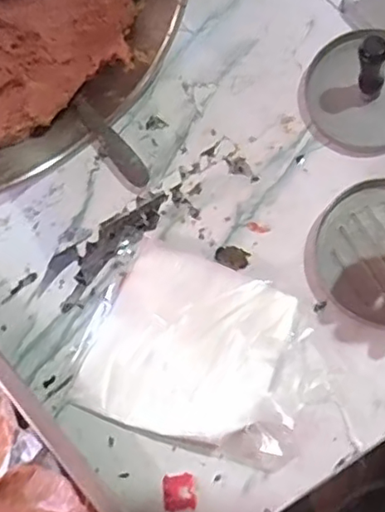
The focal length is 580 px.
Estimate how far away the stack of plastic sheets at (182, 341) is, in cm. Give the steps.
Endpoints: (105, 314), (326, 401)
Real size ≈ 17.4 cm
Apparent size = sqrt((326 - 105)^2 + (401 - 314)^2) = 238 px
Depth = focal length * real size / apparent size = 580 * 17.4 / 238 = 42.4 cm
